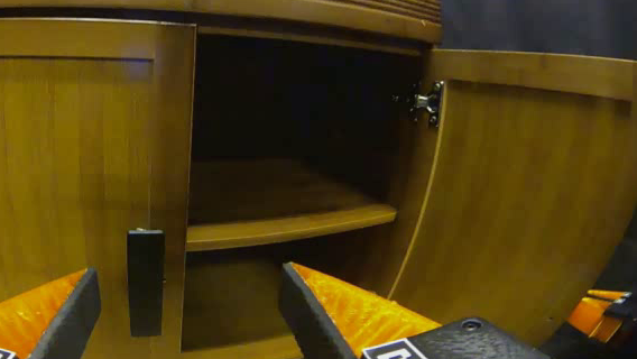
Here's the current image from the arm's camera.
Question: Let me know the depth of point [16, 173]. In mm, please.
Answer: Around 197 millimeters.

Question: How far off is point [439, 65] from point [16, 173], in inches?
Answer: About 15.9 inches apart.

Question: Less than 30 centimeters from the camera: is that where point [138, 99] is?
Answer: Yes

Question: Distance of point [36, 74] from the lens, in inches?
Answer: Approximately 6.9 inches.

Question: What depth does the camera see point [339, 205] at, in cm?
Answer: Roughly 43.0 centimeters.

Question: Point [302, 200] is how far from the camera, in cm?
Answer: Its depth is about 43.9 centimeters.

